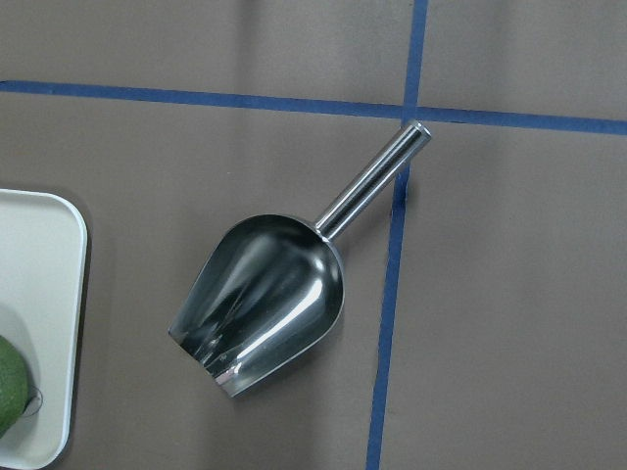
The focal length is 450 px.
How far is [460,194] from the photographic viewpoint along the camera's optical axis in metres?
0.33

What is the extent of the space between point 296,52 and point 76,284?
0.25 meters

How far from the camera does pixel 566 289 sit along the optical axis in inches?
12.87

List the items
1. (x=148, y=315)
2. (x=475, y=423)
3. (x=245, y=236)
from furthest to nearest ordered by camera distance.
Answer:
(x=148, y=315)
(x=475, y=423)
(x=245, y=236)

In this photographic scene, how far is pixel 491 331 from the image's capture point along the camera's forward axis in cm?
33.3

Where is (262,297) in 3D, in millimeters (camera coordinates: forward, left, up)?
(323, 38, -46)

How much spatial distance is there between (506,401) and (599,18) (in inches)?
11.20

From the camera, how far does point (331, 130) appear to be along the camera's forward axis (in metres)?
0.34

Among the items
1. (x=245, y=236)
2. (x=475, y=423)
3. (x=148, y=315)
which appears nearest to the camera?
(x=245, y=236)

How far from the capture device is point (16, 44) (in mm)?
371

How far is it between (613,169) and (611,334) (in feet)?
0.39

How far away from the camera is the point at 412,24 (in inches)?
13.20

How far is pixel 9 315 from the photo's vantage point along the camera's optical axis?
37.2 cm

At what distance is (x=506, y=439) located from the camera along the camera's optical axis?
333mm

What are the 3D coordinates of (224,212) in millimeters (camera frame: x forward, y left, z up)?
(354, 70, 16)

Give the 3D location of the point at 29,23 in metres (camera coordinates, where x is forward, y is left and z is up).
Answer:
(0.369, 0.233, 0.172)

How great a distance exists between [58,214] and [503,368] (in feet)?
1.20

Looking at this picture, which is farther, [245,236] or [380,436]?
[380,436]

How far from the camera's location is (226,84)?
0.35 m

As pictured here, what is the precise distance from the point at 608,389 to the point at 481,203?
6.37 inches

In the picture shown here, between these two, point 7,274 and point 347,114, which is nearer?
point 347,114

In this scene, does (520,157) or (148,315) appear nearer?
(520,157)

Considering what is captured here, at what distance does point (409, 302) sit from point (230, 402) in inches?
6.30
